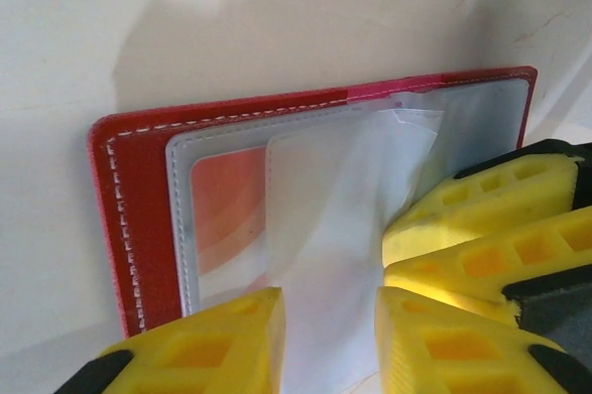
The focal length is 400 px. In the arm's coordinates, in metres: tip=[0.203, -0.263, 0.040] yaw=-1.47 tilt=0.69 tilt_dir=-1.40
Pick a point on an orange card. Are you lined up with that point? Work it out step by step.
Orange card: at (227, 211)
Where the gripper would land if lowered vertically: (285, 268)
Error right in the picture ≈ -0.014 m
Error up in the picture ≈ 0.023 m
Picture right, in the arm's axes = (cos(yaw), sin(yaw)) = (cos(-1.47), sin(-1.47)) = (0.101, -0.995)
Picture up, in the arm's axes = (-sin(yaw), cos(yaw)) = (0.995, 0.101)
Move = error right × picture right + error up × picture up = -0.014 × (0.101, -0.995) + 0.023 × (0.995, 0.101) = (0.021, 0.016) m
Goal = tip + move = (0.203, -0.263) + (0.021, 0.016) = (0.224, -0.247) m
Distance to move = √(0.021² + 0.016²) = 0.026 m
Lined up (within 0.02 m)? 0.026 ≥ 0.02, so no
